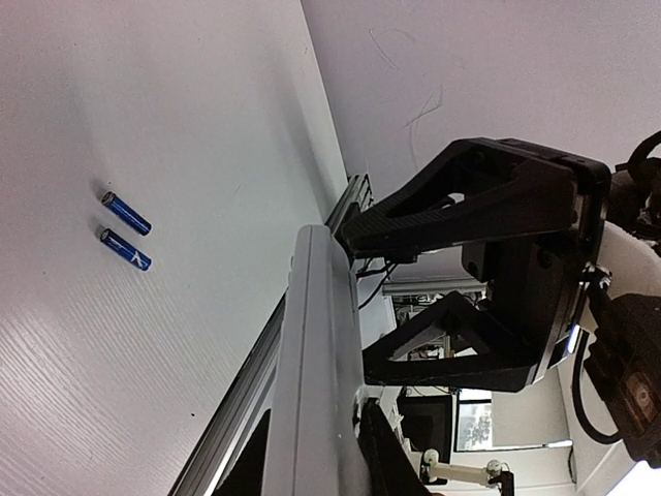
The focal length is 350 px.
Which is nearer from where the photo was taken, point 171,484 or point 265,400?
point 171,484

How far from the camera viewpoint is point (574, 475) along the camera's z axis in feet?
10.03

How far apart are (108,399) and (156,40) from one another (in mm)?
285

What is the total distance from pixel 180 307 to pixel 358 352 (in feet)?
0.68

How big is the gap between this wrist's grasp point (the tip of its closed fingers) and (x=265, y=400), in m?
0.29

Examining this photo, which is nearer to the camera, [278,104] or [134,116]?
[134,116]

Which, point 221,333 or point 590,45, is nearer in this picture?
point 221,333

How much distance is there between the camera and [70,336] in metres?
0.17

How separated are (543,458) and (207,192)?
533.1cm

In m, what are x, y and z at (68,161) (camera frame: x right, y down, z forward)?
(-0.159, -0.050, 0.179)

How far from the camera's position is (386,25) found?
581 mm

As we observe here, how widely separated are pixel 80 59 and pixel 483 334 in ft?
0.98

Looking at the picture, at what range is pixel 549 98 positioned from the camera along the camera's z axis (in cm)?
55.9

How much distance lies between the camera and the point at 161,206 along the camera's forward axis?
25.8 cm

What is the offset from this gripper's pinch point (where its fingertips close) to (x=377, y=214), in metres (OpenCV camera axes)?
(0.020, -0.062, 0.029)

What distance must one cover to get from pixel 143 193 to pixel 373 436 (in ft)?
0.77

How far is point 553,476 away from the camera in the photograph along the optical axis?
320.8cm

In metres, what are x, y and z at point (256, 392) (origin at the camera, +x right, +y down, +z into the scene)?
(-0.067, 0.158, 0.343)

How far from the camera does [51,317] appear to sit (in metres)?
0.16

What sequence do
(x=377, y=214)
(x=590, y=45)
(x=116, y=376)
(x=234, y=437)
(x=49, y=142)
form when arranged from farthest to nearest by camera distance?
1. (x=590, y=45)
2. (x=234, y=437)
3. (x=116, y=376)
4. (x=49, y=142)
5. (x=377, y=214)

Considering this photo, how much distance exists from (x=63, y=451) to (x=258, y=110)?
1.306ft

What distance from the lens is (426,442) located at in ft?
5.00

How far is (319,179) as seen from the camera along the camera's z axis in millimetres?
583

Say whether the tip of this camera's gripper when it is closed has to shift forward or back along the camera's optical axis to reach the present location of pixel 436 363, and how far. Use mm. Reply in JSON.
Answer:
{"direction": "forward", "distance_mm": 51}

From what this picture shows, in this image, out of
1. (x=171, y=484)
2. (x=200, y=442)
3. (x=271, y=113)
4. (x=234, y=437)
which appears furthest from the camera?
(x=271, y=113)

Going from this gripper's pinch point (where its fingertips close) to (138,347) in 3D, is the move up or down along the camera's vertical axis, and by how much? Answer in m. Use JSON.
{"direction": "down", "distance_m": 0.023}

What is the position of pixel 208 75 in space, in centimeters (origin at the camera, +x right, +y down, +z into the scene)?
(-11.4, -16.7, 31.7)
